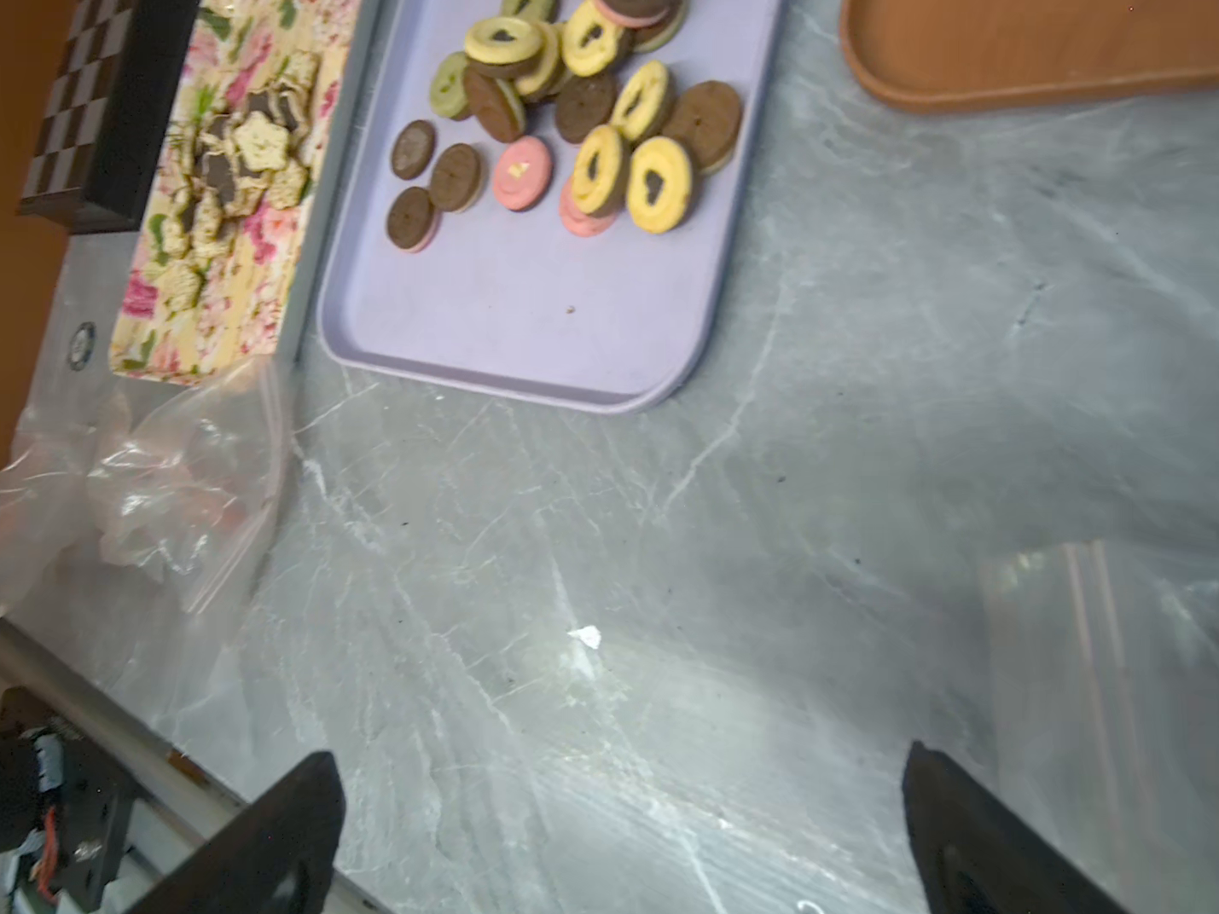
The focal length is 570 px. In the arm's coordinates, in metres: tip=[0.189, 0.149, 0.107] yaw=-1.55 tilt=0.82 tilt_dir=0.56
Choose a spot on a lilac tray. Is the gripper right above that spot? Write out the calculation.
Lilac tray: at (525, 310)
Spot straight below the gripper: (779, 694)
Error right in the image ≈ -0.103 m
Error up in the image ≈ 0.140 m
Image right, in the arm's axes = (cos(yaw), sin(yaw)) = (cos(-1.55), sin(-1.55)) = (0.021, -1.000)
Image up, in the arm's axes = (-sin(yaw), cos(yaw)) = (1.000, 0.021)
Move = error right * image right + error up * image up = -0.103 * (0.021, -1.000) + 0.140 * (1.000, 0.021) = (0.138, 0.106) m
Target = tip + move = (0.189, 0.149) + (0.138, 0.106) = (0.327, 0.255) m
Length of the move = sqrt(0.138^2 + 0.106^2) = 0.174 m
Lined up (within 0.02 m)? 0.174 >= 0.02, so no
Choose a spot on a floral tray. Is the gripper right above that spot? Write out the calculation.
Floral tray: at (224, 222)
Spot straight below the gripper: (779, 694)
Error right in the image ≈ -0.348 m
Error up in the image ≈ 0.248 m
Image right, in the arm's axes = (cos(yaw), sin(yaw)) = (cos(-1.55), sin(-1.55)) = (0.021, -1.000)
Image up, in the arm's axes = (-sin(yaw), cos(yaw)) = (1.000, 0.021)
Move = error right * image right + error up * image up = -0.348 * (0.021, -1.000) + 0.248 * (1.000, 0.021) = (0.241, 0.353) m
Target = tip + move = (0.189, 0.149) + (0.241, 0.353) = (0.430, 0.502) m
Length of the move = sqrt(0.241^2 + 0.353^2) = 0.427 m
Lined up (within 0.02 m)? 0.427 >= 0.02, so no
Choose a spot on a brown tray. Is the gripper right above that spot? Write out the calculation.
Brown tray: at (963, 33)
Spot straight below the gripper: (779, 694)
Error right in the image ≈ 0.069 m
Error up in the image ≈ 0.191 m
Image right, in the arm's axes = (cos(yaw), sin(yaw)) = (cos(-1.55), sin(-1.55)) = (0.021, -1.000)
Image up, in the arm's axes = (-sin(yaw), cos(yaw)) = (1.000, 0.021)
Move = error right * image right + error up * image up = 0.069 * (0.021, -1.000) + 0.191 * (1.000, 0.021) = (0.192, -0.065) m
Target = tip + move = (0.189, 0.149) + (0.192, -0.065) = (0.381, 0.084) m
Length of the move = sqrt(0.192^2 + (-0.065)^2) = 0.203 m
Lined up (within 0.02 m)? 0.203 >= 0.02, so no
